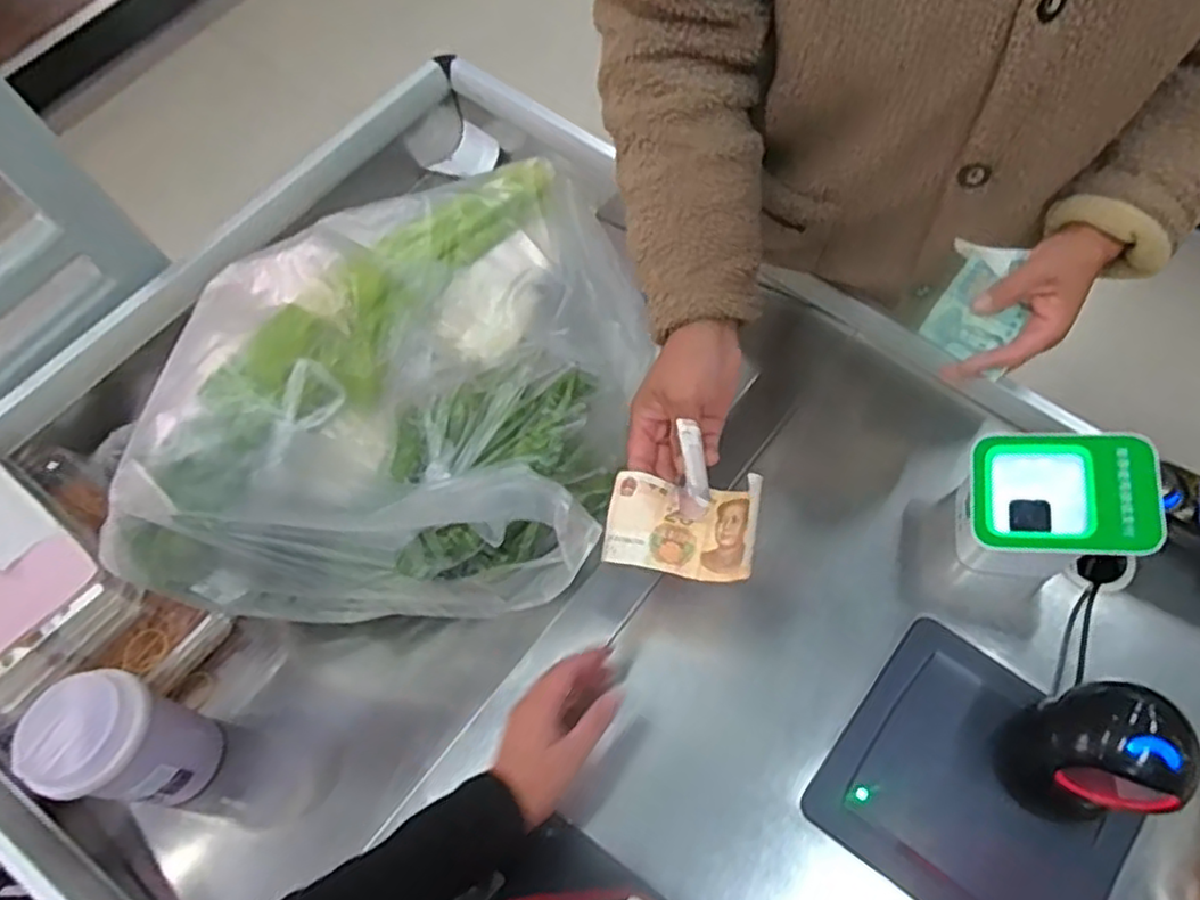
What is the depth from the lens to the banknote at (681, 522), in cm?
53.5
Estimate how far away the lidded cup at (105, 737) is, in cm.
60.5
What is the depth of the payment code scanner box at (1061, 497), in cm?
65.7
